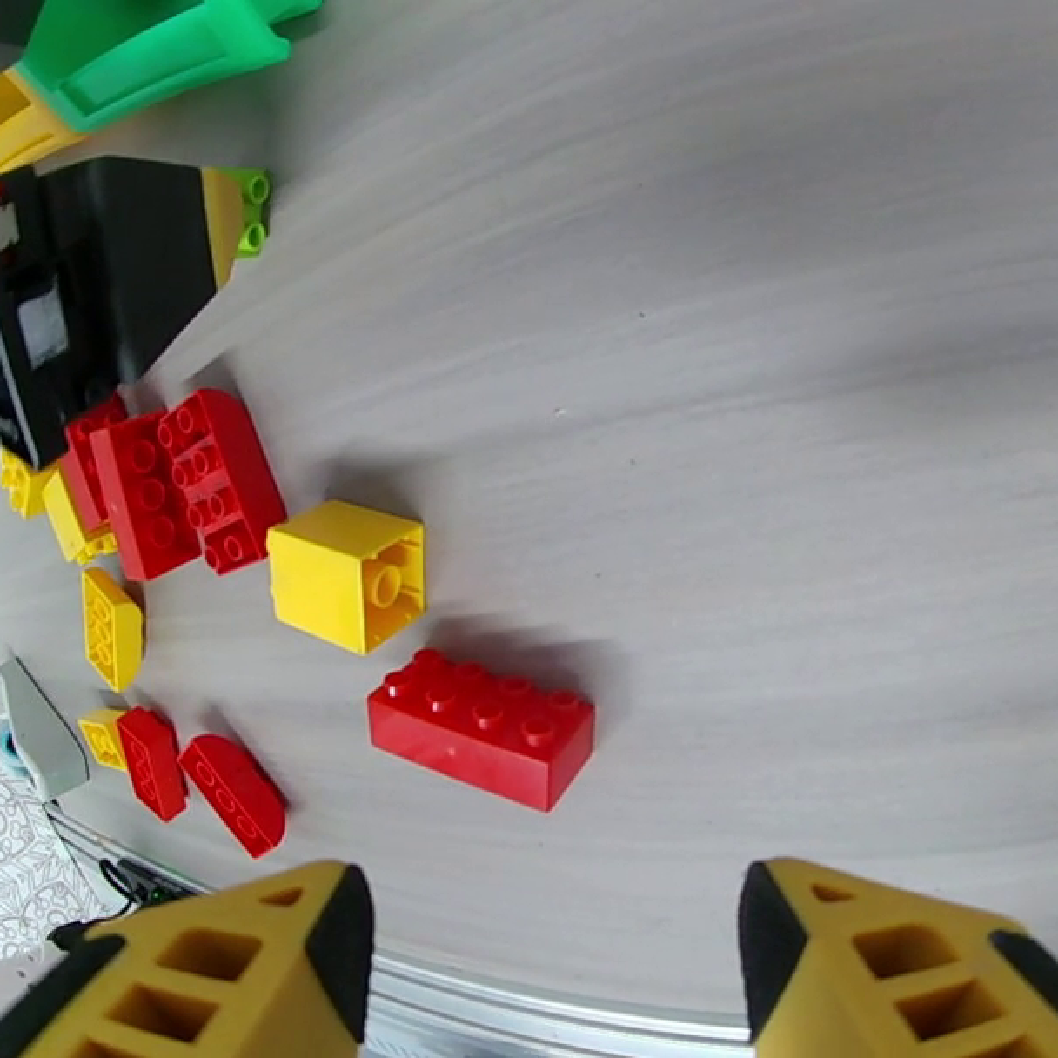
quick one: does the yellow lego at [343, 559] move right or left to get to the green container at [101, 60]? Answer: left
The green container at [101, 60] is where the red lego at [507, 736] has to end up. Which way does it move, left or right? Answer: left
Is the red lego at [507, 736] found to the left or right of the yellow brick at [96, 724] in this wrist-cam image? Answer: right
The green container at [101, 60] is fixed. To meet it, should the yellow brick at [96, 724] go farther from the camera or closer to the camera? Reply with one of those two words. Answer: closer
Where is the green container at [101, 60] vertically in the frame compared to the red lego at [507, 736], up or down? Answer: up
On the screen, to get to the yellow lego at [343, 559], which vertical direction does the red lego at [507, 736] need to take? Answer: up
